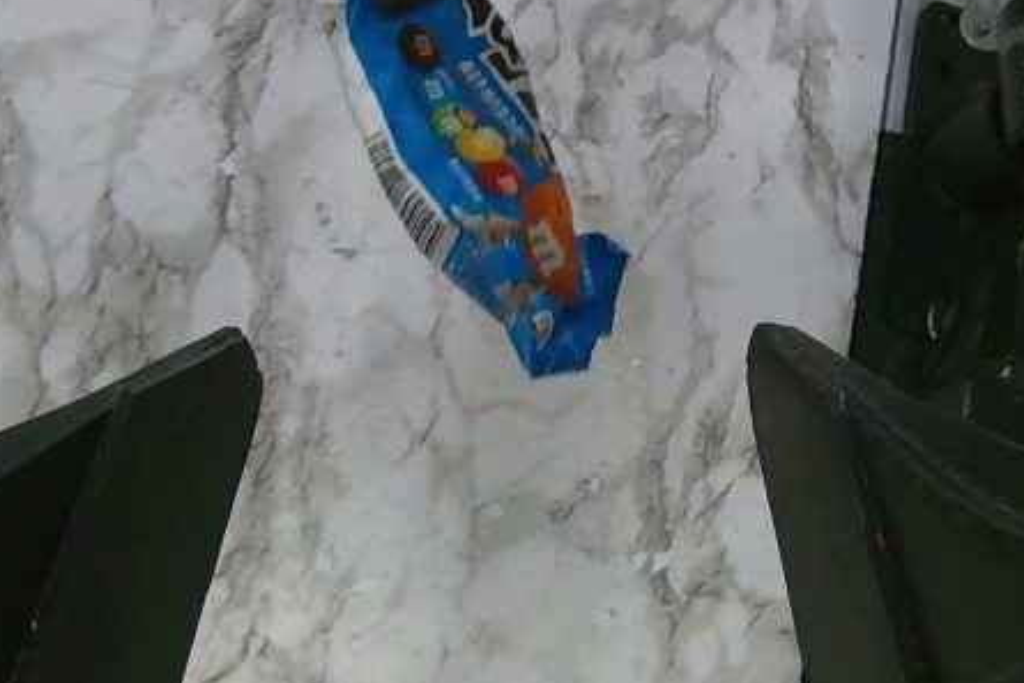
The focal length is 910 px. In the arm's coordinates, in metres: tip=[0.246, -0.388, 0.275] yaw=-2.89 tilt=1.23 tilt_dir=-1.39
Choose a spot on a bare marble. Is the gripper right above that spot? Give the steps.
Bare marble: pixel (83, 157)
Spot straight below the gripper: (396, 474)
Error right in the image ≈ -0.144 m
Error up in the image ≈ 0.132 m
Image right, in the arm's axes = (cos(yaw), sin(yaw)) = (cos(-2.89), sin(-2.89)) = (-0.969, -0.249)
Image up, in the arm's axes = (-sin(yaw), cos(yaw)) = (0.249, -0.969)
Move = error right × image right + error up × image up = -0.144 × (-0.969, -0.249) + 0.132 × (0.249, -0.969) = (0.172, -0.092) m
Target = tip + move = (0.246, -0.388) + (0.172, -0.092) = (0.418, -0.480) m
Length of the move = √(0.172² + (-0.092)²) = 0.195 m
Lined up (within 0.02 m)? 0.195 ≥ 0.02, so no
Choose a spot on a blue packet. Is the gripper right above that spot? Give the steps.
Blue packet: pixel (440, 100)
Spot straight below the gripper: (396, 474)
Error right in the image ≈ -0.007 m, after correcting for the viewing angle (in raw pixels, the point is right of the landing spot)
Error up in the image ≈ 0.064 m
Image right, in the arm's axes = (cos(yaw), sin(yaw)) = (cos(-2.89), sin(-2.89)) = (-0.969, -0.249)
Image up, in the arm's axes = (-sin(yaw), cos(yaw)) = (0.249, -0.969)
Move = error right × image right + error up × image up = -0.007 × (-0.969, -0.249) + 0.064 × (0.249, -0.969) = (0.023, -0.060) m
Target = tip + move = (0.246, -0.388) + (0.023, -0.060) = (0.269, -0.448) m
Length of the move = √(0.023² + (-0.060)²) = 0.064 m
Lined up (within 0.02 m)? 0.064 ≥ 0.02, so no
